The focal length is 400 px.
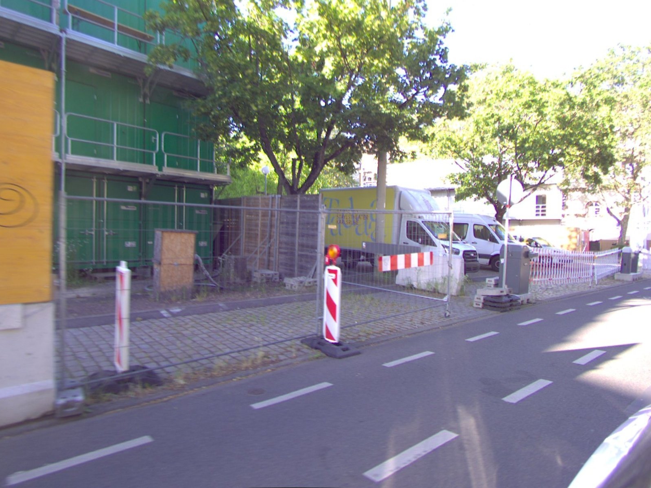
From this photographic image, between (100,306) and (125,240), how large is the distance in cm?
438

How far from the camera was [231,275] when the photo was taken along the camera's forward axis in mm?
11206

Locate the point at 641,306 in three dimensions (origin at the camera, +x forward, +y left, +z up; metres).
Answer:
(10.09, -7.37, -1.41)

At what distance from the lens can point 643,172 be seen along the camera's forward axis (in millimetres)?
48881

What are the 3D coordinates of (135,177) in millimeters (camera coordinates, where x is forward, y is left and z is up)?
(11485, 5616, 1871)

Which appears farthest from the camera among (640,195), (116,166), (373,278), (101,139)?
(640,195)

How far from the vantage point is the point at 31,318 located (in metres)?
6.33

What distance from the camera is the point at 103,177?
10.8 meters

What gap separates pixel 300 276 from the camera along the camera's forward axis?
11.1 m

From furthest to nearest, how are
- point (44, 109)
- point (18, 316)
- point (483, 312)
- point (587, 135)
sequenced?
point (587, 135), point (483, 312), point (18, 316), point (44, 109)

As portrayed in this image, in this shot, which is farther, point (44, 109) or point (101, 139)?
point (101, 139)

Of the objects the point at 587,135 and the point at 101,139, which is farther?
the point at 587,135

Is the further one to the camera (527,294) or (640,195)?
(640,195)

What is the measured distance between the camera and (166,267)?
27.5 ft

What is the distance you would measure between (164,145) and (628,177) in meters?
48.5

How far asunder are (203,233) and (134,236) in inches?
92.6

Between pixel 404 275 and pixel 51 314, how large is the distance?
920cm

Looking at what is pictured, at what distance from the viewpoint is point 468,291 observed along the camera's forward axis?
11.6 m

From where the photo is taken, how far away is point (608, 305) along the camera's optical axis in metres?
10.1

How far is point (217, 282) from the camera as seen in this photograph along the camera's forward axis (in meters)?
11.1

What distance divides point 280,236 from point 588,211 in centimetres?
5279

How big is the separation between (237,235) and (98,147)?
16.7 feet

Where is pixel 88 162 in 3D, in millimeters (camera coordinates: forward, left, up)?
(9487, 5839, 1920)
